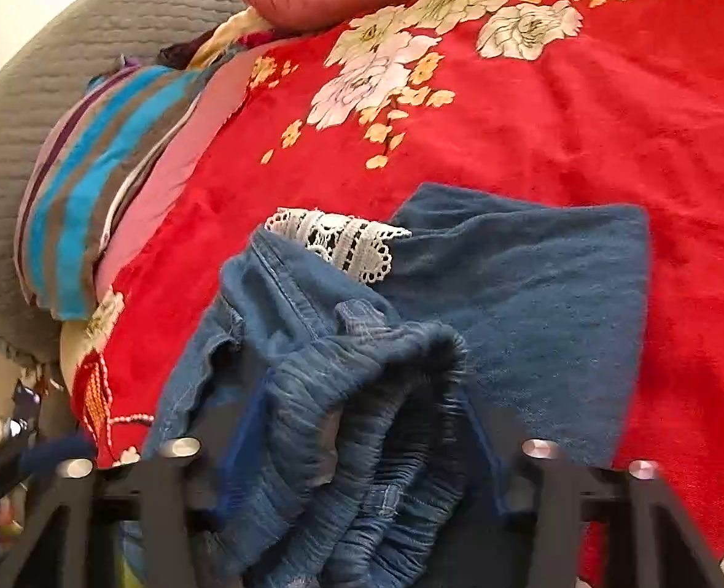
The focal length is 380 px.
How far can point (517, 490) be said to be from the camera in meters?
0.066

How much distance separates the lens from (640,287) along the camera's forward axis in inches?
4.08

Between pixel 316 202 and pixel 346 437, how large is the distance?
0.624 feet

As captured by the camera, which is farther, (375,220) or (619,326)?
(375,220)

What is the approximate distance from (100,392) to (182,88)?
651 mm

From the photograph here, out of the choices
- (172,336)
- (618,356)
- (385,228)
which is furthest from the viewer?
(172,336)

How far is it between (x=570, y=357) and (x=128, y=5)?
47.68 inches

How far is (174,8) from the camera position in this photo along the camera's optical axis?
746 millimetres

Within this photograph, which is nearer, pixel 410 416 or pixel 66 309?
pixel 410 416

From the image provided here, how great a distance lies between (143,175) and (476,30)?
22.06 inches

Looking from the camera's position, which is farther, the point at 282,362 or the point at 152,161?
the point at 152,161

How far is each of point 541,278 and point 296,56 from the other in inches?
23.93

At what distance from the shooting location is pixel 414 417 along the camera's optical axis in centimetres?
11.1

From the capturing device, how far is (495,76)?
233 mm

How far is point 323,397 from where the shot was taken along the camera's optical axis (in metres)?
0.098

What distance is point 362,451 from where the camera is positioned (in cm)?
10.1

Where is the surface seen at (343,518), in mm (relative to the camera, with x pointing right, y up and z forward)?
(-5, -66, 96)

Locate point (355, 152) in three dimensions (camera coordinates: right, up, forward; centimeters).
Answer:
(-0.5, 10.5, 26.8)

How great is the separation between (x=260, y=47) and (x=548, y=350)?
0.787 m

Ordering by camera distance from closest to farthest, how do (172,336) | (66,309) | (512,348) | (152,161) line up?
(512,348), (172,336), (66,309), (152,161)

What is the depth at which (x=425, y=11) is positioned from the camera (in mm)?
365

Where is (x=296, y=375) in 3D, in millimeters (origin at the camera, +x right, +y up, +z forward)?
(-18, -23, 102)

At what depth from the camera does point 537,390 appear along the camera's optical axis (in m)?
0.106
